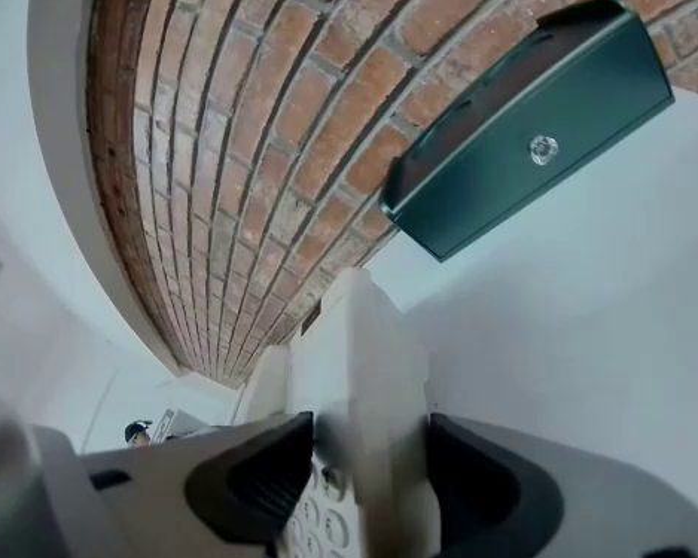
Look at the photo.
(1) What's nearer the camera in this picture, the surface at <258, 180> or the surface at <410, 133>?
Solution: the surface at <410, 133>
(2) In this picture, how far from the camera is the surface at <520, 265>? (Unit: meters)
Solution: about 0.127 meters
(3) Give me the direct distance from the surface at <215, 274> to the surface at <410, 133>. (Unit: meters)
Solution: about 0.588 meters
(4) Find the depth of the surface at <215, 274>. (Unit: meters)
Solution: about 0.594 meters
(5) In the actual world, the surface at <570, 332> is how far from the surface at <520, 265>? (Unit: meters)
Solution: about 0.059 meters
